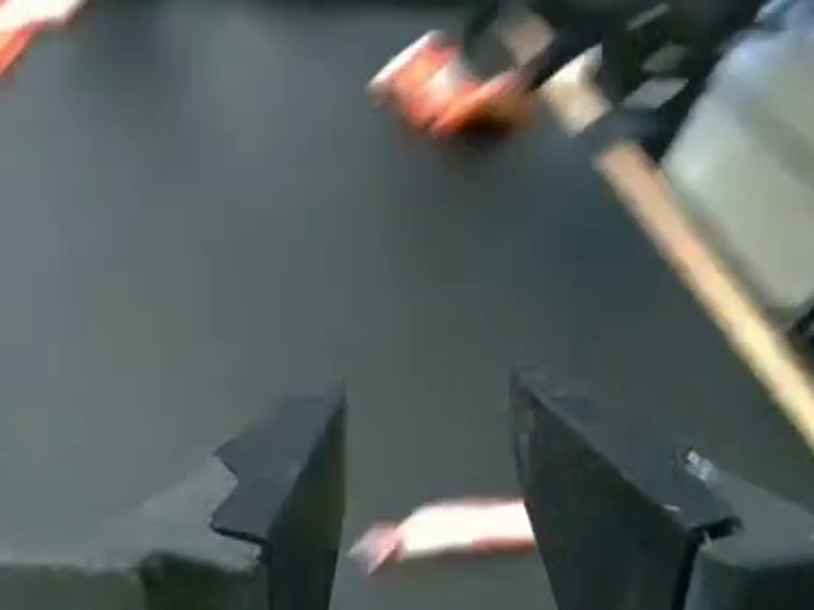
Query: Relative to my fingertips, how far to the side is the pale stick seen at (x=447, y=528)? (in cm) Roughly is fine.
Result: Estimate: 2 centimeters to the right.
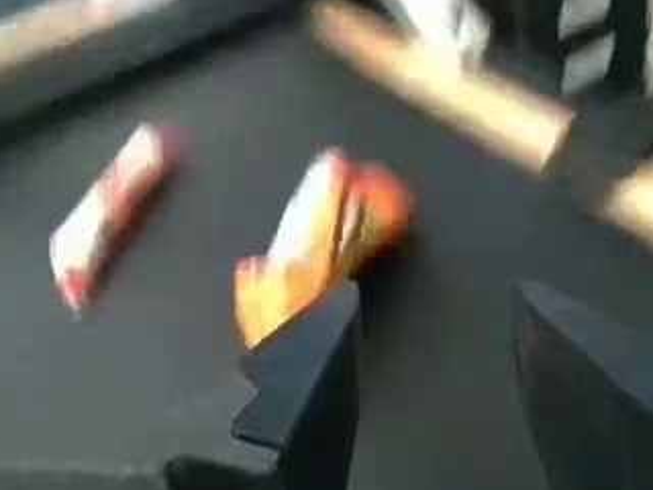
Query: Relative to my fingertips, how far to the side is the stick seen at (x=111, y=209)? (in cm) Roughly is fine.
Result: Estimate: 11 centimeters to the left.
